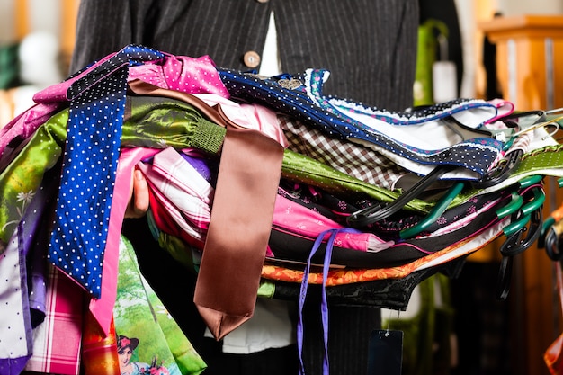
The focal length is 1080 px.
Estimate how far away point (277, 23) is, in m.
1.786
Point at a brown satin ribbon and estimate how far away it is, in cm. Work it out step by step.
Location: (234, 218)
Opposite edges: (219, 107), (234, 328)
Span in the image = sqrt((234 - 219)**2 + (328 - 107)**2) = 222 px
Real span ~ 28.0 cm
Depth = focal length * real span / span in the image = 1080 * 28.0 / 222 = 136.2 cm
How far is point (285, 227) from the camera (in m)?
1.376
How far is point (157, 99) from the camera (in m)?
1.351
